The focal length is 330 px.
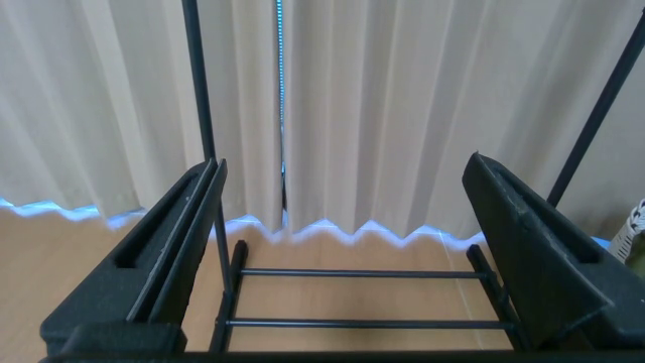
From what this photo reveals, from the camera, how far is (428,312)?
2.968ft

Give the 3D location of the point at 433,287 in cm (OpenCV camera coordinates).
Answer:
(33.6, 31.9, 97.0)

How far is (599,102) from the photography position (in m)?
0.618

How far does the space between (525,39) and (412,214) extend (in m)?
0.559

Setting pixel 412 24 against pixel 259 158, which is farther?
pixel 259 158

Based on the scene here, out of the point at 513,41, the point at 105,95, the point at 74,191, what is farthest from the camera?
the point at 74,191

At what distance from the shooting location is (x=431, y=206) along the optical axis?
1080 mm

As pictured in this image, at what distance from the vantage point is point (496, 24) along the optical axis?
0.760 m

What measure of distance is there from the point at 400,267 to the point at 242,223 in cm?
55.4

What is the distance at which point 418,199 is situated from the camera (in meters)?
1.034

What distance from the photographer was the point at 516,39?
30.17 inches

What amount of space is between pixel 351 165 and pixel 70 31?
0.812m

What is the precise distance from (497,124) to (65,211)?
1455 mm

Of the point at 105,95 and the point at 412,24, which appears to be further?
the point at 105,95

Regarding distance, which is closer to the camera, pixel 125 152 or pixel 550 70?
pixel 550 70

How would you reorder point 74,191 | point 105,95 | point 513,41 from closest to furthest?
point 513,41 < point 105,95 < point 74,191

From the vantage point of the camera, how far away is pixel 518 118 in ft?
2.811

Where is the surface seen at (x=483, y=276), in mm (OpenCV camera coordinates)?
(491, 291, 985)

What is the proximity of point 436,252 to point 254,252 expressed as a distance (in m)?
0.603

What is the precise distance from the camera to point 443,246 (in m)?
1.113

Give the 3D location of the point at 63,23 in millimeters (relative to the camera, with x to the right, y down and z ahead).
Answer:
(-640, -391, 820)

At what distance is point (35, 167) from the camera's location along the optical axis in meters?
1.085

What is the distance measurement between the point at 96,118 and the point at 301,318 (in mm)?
829
